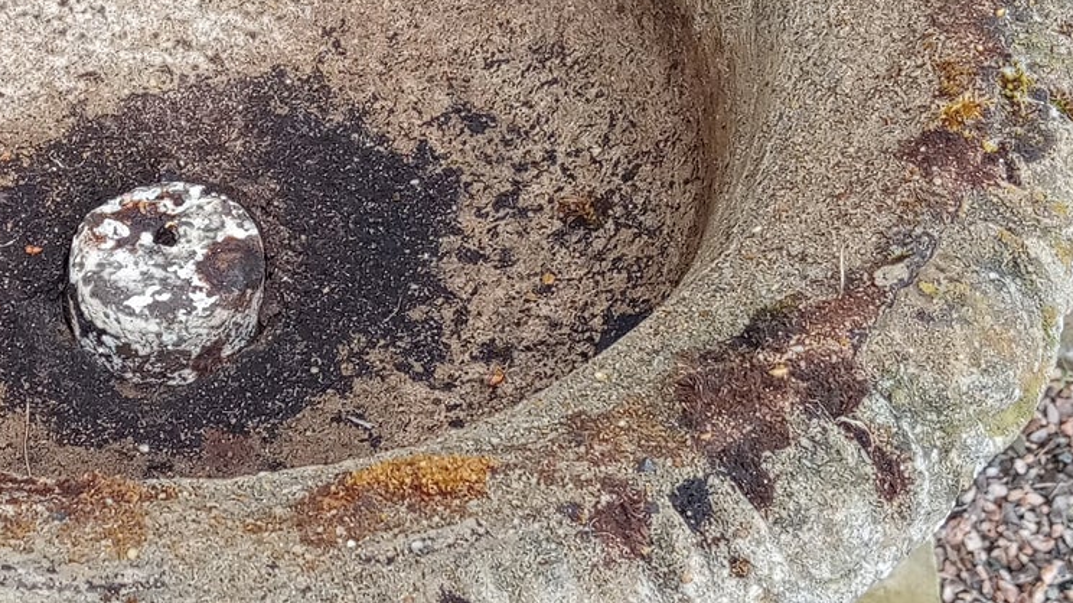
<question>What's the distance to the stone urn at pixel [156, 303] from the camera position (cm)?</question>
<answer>91.9 centimetres.</answer>
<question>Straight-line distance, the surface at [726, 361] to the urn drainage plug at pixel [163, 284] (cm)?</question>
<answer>It comes to 24.1 centimetres.</answer>
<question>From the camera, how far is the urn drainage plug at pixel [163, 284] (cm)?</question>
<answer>The camera is 92.2 centimetres from the urn drainage plug at pixel [163, 284].</answer>
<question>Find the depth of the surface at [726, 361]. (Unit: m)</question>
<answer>0.742 metres from the camera.</answer>
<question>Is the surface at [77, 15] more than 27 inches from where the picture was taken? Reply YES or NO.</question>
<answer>YES</answer>
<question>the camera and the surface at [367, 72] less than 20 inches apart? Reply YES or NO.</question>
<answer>NO</answer>
